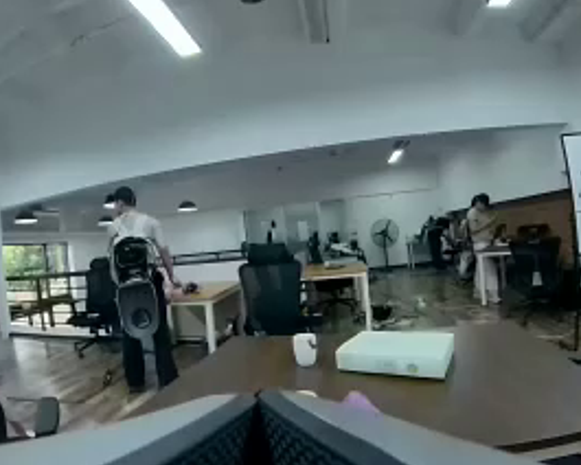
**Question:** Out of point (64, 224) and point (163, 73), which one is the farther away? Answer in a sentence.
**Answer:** Of point (64, 224) and point (163, 73), the more remote from the camera is point (64, 224).

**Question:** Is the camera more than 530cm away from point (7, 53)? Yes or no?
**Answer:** no

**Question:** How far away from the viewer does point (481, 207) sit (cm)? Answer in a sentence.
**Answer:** Point (481, 207) has a depth from the camera of 441cm.

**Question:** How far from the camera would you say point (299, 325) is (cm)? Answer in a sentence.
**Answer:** Point (299, 325) appears at a camera distance of 258cm.

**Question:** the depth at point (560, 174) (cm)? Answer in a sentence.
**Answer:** From where the picture was taken, point (560, 174) is about 343cm away.

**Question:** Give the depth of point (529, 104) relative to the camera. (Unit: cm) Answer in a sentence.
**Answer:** Point (529, 104) is at a depth of 319cm.

